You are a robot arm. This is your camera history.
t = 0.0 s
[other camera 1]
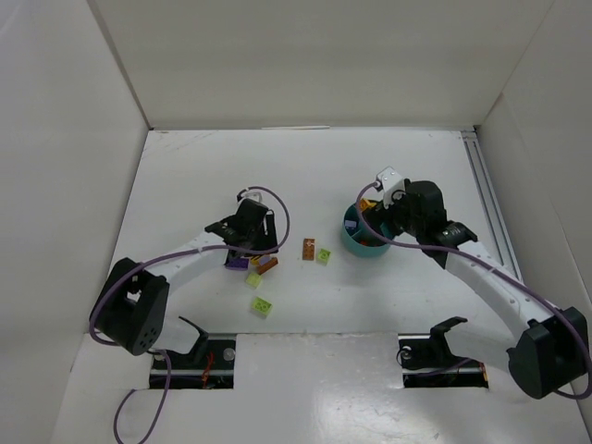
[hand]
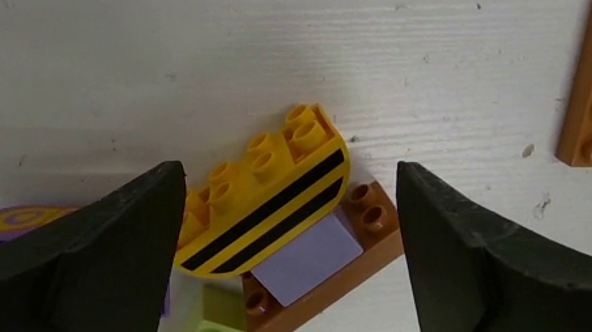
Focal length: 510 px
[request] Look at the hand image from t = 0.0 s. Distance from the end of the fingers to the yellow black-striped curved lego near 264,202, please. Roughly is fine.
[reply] 1 centimetre
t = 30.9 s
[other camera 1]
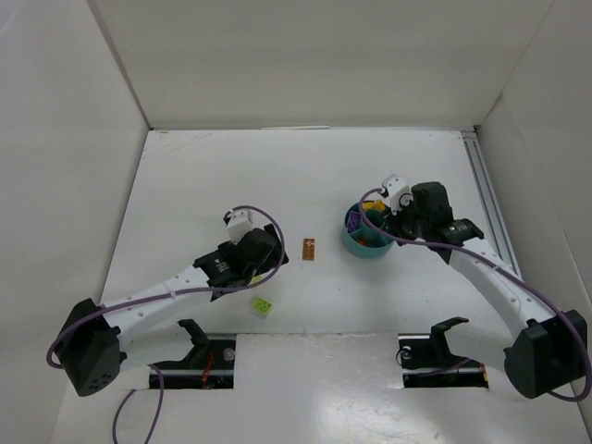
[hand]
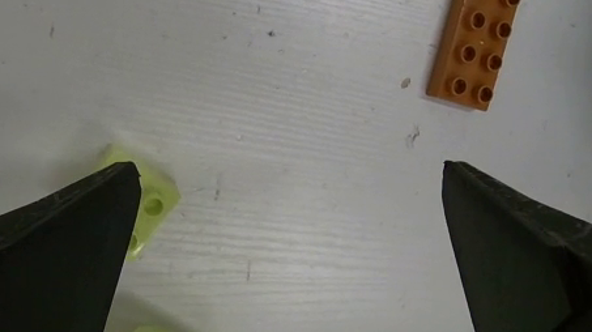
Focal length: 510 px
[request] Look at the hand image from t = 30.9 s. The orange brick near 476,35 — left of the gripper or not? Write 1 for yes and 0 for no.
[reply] 0
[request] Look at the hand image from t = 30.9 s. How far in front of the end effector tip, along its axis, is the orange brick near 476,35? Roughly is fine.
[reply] 10 centimetres
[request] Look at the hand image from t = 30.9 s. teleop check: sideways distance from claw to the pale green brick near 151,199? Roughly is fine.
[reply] 5 centimetres to the left
